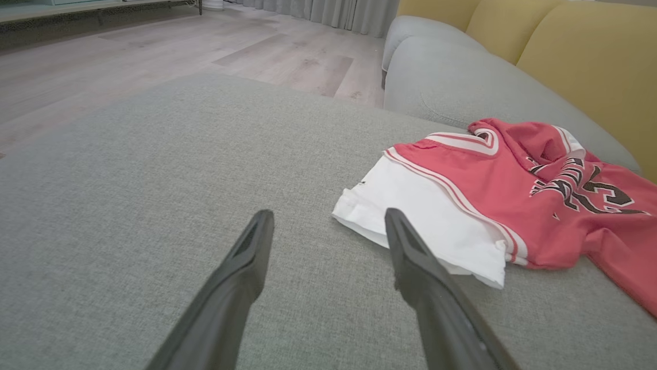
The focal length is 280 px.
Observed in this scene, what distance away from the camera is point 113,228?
0.187 m

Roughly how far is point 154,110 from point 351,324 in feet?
1.043

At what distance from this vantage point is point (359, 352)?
15.4 cm

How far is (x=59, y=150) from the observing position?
9.68 inches

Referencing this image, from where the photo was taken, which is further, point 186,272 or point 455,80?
point 455,80

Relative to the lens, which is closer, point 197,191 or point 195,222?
point 195,222

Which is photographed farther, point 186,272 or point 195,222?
point 195,222

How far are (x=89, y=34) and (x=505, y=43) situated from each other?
8.020 ft

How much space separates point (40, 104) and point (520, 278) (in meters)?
1.453

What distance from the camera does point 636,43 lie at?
2.500ft

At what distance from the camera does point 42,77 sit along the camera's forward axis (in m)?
1.121

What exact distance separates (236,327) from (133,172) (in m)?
0.219

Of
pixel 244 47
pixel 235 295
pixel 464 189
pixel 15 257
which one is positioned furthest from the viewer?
pixel 244 47

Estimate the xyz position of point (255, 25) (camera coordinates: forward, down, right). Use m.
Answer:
(2.607, -1.474, -0.671)

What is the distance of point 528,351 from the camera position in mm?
165

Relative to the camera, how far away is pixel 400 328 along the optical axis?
0.166 m

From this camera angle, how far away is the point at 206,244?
0.187 metres

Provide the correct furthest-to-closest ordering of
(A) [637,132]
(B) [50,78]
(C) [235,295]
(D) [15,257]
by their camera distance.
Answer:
1. (B) [50,78]
2. (A) [637,132]
3. (D) [15,257]
4. (C) [235,295]

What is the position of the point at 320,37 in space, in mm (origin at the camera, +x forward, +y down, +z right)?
(2705, -1408, -74)

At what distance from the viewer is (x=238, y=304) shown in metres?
0.071

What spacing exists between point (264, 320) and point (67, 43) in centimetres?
206.2

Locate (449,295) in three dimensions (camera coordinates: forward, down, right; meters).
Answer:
(0.068, 0.027, 0.030)

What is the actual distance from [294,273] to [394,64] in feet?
4.271
